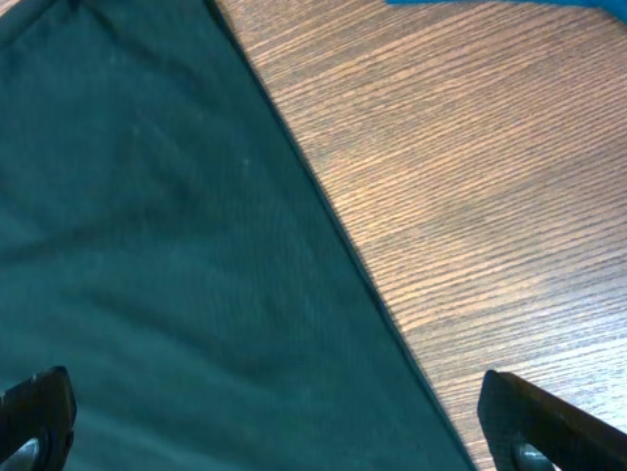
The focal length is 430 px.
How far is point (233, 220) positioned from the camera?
23.2 cm

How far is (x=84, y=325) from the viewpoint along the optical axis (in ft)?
0.83

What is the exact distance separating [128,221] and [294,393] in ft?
0.45

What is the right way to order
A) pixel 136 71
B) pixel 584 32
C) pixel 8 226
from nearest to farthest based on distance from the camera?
pixel 584 32, pixel 136 71, pixel 8 226

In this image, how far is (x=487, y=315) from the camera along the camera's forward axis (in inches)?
8.59

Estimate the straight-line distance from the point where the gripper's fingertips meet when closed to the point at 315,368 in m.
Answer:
0.14

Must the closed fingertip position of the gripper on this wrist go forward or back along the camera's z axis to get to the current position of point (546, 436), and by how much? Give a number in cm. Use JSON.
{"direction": "back", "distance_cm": 1.8}

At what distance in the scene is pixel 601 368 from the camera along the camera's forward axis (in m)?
0.21

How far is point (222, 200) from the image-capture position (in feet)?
0.76

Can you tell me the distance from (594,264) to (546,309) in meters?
0.03

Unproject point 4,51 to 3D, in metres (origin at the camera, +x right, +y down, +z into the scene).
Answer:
(-0.187, -0.111, 0.242)

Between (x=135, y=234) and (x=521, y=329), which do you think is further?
(x=135, y=234)

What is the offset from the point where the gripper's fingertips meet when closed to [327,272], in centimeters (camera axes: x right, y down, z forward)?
(1.3, -1.5, 13.3)

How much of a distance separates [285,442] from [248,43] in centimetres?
22.0

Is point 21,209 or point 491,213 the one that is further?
point 21,209

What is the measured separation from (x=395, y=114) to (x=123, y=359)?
0.21 m

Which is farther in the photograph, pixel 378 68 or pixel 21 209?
pixel 21 209

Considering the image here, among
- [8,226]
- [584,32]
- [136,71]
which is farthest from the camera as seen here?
[8,226]

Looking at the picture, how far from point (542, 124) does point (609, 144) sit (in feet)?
0.10

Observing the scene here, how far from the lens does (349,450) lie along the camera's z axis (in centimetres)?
23.5

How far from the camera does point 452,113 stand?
0.21 metres

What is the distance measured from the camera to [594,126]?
0.20 meters

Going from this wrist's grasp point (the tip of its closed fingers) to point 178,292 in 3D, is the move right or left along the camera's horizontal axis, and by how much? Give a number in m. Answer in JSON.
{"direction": "left", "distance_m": 0.072}

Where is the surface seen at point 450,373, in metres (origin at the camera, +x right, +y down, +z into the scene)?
(0.070, 0.071, 0.223)

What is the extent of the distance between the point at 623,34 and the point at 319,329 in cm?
19.9

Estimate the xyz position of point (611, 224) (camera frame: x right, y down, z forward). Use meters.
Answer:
(0.139, -0.005, 0.206)

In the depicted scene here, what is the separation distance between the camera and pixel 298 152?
0.22 m
